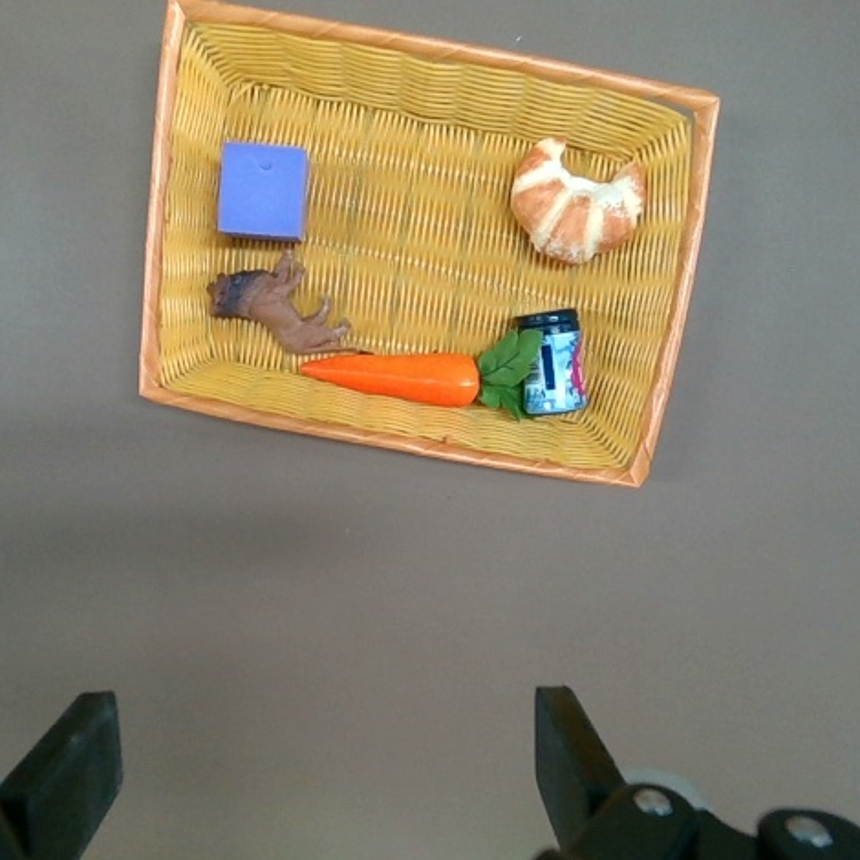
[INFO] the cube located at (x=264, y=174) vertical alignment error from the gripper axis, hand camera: 0.209 m up.
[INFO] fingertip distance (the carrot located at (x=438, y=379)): 0.407 m.
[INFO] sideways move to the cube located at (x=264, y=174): 0.065 m to the left.
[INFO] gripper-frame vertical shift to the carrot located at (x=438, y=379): 0.062 m up.
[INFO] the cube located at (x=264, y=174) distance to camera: 0.501 m.
